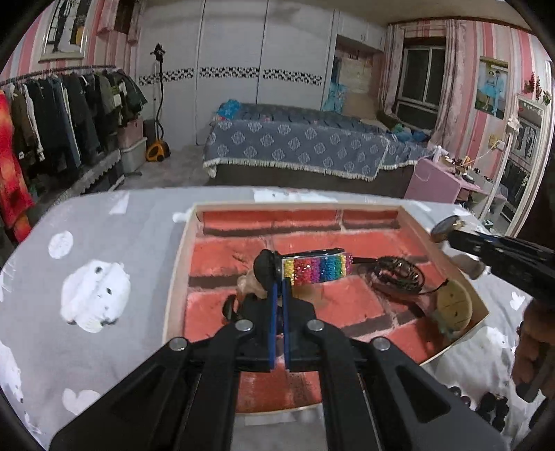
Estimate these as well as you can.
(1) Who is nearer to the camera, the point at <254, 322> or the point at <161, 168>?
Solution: the point at <254, 322>
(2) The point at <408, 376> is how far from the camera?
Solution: 4.5 cm
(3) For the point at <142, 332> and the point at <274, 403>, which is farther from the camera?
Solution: the point at <142, 332>
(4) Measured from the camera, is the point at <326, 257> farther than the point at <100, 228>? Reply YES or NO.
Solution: NO
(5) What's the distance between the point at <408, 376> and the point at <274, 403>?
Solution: 12.0 cm
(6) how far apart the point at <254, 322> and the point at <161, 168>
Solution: 272.8 cm
